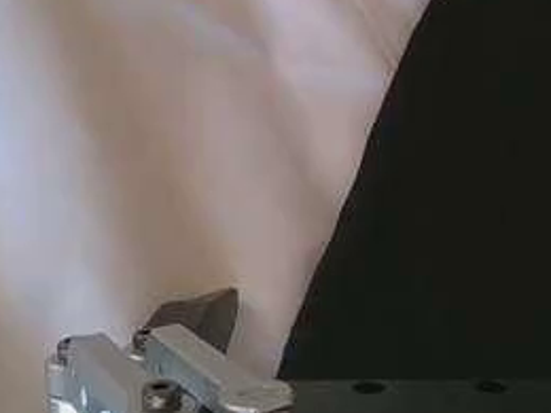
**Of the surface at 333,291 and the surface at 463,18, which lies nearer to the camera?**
The surface at 333,291.

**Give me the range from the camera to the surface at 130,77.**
23.3 cm.

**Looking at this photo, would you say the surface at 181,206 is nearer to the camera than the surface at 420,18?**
Yes.

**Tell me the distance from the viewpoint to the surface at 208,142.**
23.5 cm.

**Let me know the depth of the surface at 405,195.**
26.5 cm.

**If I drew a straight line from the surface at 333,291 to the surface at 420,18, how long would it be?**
13.7 cm.

